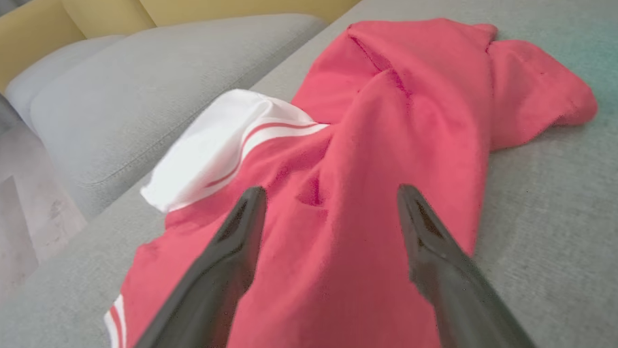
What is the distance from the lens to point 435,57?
19.6 centimetres

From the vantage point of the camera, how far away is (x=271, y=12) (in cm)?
85.3

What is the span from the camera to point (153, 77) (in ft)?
2.10

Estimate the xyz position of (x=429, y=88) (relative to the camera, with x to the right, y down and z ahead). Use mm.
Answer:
(67, -47, 179)

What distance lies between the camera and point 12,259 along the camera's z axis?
3.715 ft

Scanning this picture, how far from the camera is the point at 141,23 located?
150.4cm

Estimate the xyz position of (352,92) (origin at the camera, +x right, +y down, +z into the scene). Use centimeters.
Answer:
(3.3, -6.3, 25.1)

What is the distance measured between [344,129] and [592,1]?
0.891ft

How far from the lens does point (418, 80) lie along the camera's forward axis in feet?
0.61

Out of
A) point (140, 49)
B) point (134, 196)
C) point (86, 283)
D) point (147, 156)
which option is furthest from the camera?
point (140, 49)

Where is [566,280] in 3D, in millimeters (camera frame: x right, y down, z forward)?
(104, 43, 126)

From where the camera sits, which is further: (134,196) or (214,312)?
(134,196)

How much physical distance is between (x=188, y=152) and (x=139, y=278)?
7.7 cm

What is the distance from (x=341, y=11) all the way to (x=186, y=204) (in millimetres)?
650

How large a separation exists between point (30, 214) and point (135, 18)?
92.5 centimetres

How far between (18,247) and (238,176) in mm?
1407

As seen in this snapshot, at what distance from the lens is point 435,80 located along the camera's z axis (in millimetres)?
177

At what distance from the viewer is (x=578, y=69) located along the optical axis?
0.20m

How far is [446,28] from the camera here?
221mm

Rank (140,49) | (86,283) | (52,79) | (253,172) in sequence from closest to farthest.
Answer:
(253,172), (86,283), (140,49), (52,79)

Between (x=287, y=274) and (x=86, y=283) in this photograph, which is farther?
(x=86, y=283)

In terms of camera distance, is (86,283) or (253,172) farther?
(86,283)

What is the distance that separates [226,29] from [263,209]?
2.457 ft
